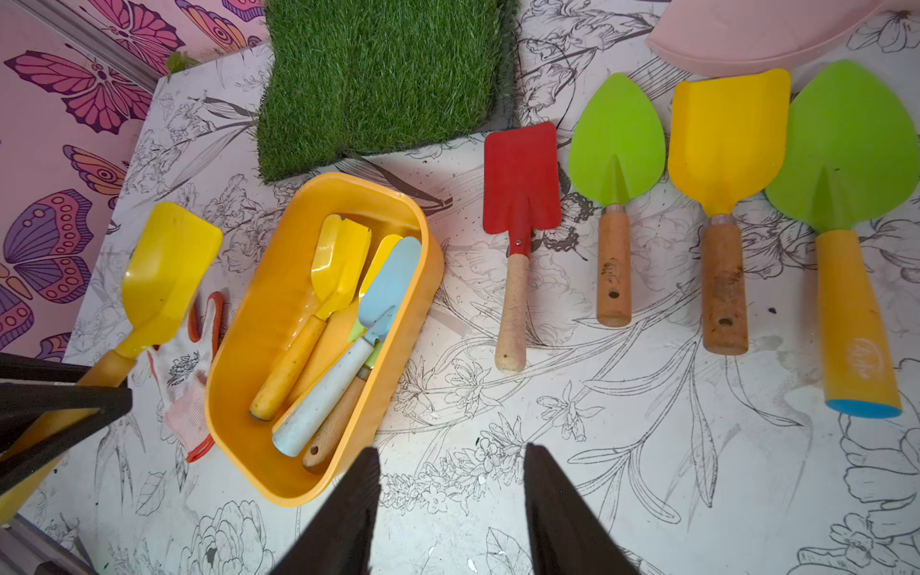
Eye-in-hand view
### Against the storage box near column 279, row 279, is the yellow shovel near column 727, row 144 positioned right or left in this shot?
right

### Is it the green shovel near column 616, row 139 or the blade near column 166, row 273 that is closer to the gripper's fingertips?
the blade

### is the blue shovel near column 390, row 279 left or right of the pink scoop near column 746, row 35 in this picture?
left

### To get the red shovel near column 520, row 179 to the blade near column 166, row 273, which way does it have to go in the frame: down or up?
down

